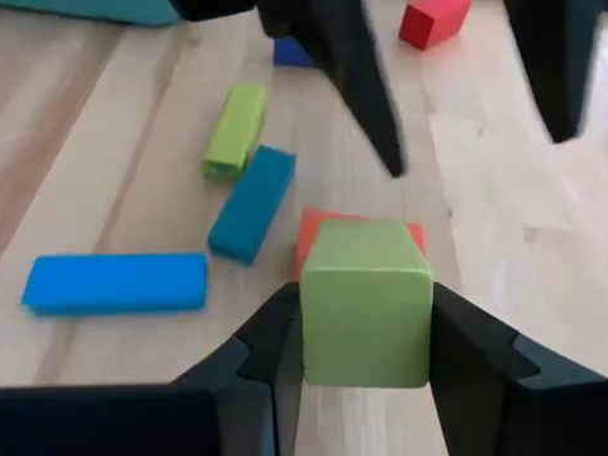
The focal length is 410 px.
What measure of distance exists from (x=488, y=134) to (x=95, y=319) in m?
0.275

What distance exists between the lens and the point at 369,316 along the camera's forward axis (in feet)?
0.295

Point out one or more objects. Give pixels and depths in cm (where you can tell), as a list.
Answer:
- green block [366,310]: 9.0 cm
- orange-red block [308,227]

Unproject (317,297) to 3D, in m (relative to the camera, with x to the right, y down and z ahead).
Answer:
(0.003, 0.015, 0.090)

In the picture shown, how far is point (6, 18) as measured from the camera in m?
0.321

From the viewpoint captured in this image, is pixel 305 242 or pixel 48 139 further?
pixel 48 139

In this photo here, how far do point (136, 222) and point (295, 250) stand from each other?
0.286 feet

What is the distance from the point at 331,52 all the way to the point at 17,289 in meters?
0.180

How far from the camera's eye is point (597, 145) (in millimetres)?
300

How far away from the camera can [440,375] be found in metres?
0.086

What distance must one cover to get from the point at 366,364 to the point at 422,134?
0.750 ft

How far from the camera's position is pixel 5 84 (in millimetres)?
279

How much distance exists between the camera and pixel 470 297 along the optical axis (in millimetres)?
214

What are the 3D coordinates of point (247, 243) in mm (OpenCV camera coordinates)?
(-28, 8, 207)

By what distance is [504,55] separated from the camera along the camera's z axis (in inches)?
14.28

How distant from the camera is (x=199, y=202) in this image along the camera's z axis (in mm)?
236

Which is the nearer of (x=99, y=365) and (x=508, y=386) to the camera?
(x=508, y=386)

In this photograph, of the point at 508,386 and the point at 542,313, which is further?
the point at 542,313
